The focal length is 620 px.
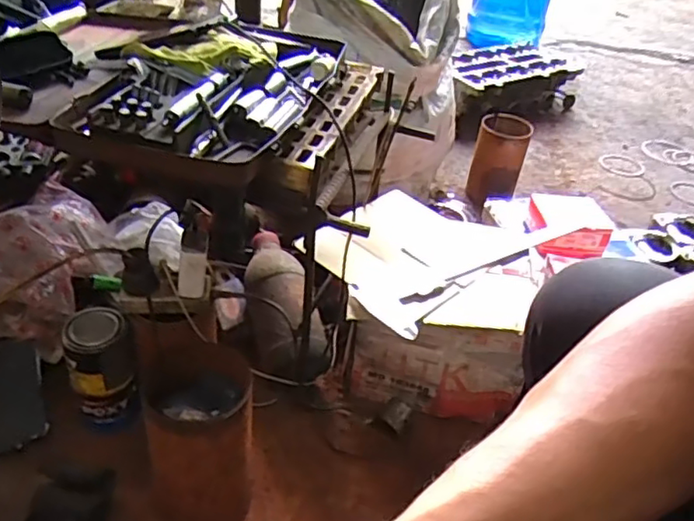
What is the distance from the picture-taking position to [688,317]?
302 millimetres

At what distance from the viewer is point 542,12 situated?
6.429 feet

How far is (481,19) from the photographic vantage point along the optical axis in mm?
2036

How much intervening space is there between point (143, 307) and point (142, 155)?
0.188 m

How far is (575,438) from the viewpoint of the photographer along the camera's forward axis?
11.09 inches

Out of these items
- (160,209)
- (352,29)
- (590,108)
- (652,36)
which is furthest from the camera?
(652,36)

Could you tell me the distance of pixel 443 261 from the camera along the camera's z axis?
2.577ft

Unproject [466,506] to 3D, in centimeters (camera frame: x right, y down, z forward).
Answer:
(5.1, 10.6, 26.6)

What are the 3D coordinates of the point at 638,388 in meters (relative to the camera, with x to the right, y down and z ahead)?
(0.137, 0.060, 0.292)

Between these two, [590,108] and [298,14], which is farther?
[590,108]

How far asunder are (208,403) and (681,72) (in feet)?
6.470

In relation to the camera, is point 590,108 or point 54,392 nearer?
point 54,392

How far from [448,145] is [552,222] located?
343 mm

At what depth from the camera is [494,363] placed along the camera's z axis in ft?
2.472

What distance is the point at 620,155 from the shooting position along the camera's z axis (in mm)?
1489

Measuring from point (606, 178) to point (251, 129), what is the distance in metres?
1.011

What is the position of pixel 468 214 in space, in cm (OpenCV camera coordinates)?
(24.0, -9.2, 122.5)

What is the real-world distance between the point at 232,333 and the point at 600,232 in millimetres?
569

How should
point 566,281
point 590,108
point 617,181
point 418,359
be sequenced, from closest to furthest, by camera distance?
point 566,281 → point 418,359 → point 617,181 → point 590,108

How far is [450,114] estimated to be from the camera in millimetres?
1142

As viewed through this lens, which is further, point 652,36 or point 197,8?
point 652,36

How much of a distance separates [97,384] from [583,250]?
2.358 ft

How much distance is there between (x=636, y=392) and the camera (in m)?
0.291
